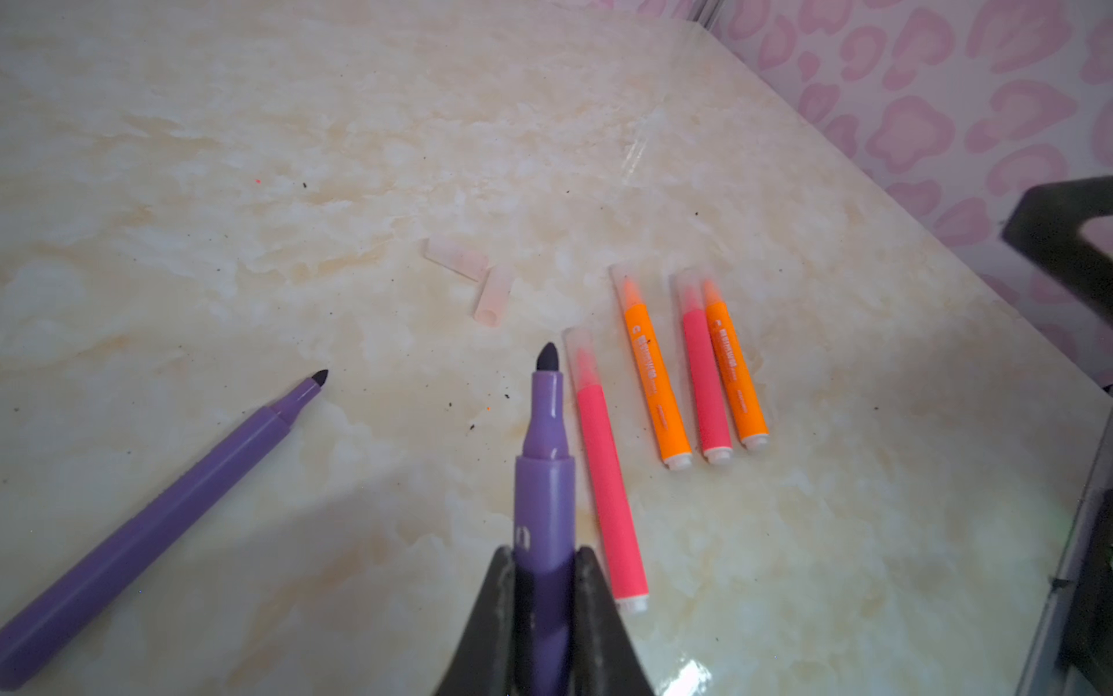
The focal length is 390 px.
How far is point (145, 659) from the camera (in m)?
0.125
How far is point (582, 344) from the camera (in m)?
0.230
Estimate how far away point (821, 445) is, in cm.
25.5
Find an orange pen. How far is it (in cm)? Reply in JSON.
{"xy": [724, 339], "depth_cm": 26.0}
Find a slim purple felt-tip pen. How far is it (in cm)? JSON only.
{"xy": [110, 569], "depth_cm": 12.4}
